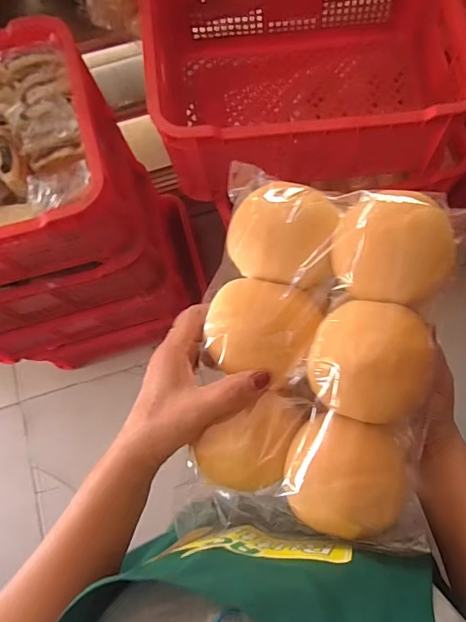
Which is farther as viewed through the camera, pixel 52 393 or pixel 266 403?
pixel 52 393

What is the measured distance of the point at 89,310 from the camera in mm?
1040

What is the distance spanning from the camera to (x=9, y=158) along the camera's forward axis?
2.545ft

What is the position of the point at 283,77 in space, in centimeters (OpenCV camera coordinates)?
(12.1, -48.9, 94.6)

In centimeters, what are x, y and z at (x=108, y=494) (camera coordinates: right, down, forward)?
(-8.3, 13.0, 31.3)

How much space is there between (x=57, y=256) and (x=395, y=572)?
720 millimetres

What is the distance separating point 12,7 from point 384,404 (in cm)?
126.8

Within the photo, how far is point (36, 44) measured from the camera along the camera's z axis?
82.0 cm

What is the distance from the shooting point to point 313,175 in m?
0.812

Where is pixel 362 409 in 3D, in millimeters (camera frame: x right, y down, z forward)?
(90, 68, 277)

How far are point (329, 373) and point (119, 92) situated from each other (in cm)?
111.6

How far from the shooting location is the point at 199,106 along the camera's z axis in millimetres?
931

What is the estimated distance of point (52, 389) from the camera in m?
1.356

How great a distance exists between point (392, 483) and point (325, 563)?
68 mm

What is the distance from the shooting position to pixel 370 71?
0.907m

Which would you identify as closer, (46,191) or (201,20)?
(46,191)

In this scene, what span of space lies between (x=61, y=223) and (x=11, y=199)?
162 mm

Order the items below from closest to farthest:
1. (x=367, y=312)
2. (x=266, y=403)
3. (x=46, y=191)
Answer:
(x=367, y=312)
(x=266, y=403)
(x=46, y=191)

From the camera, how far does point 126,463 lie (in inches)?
12.41

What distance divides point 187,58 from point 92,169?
0.419m

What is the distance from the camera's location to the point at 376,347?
10.71 inches

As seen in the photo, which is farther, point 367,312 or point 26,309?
point 26,309

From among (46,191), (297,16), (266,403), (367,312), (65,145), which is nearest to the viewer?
(367,312)
